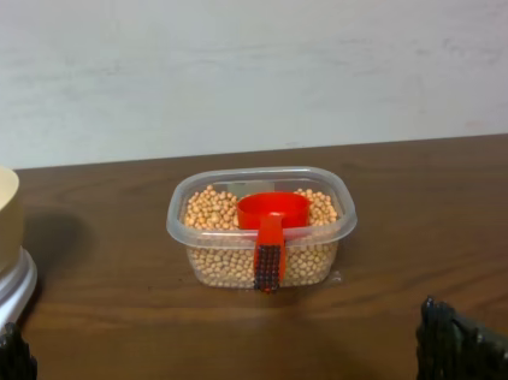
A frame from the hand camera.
In this picture, the scoop at (270, 211) is left of the gripper or right? Answer in a sentence.
=> It's right for the scoop at (270, 211).
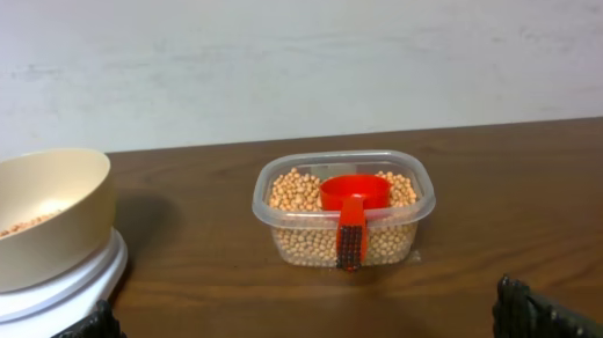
In this picture, the bowl at (27, 186) is left of the gripper or right? Answer in a sentence.
=> It's left for the bowl at (27, 186).
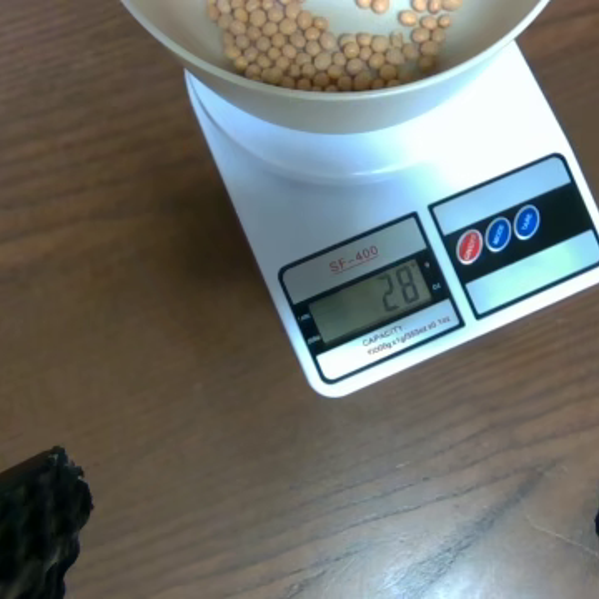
In this picture, the bowl at (396, 102) is left of the gripper or right? Answer in a sentence.
=> It's right for the bowl at (396, 102).
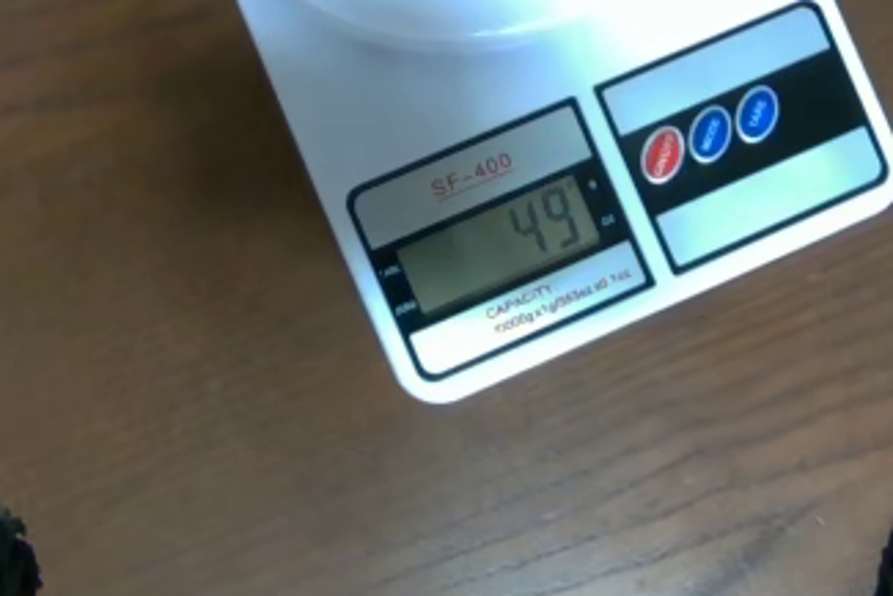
In this picture, the white scale at (592, 122) is left of the gripper or right? Answer in a sentence.
=> It's right for the white scale at (592, 122).
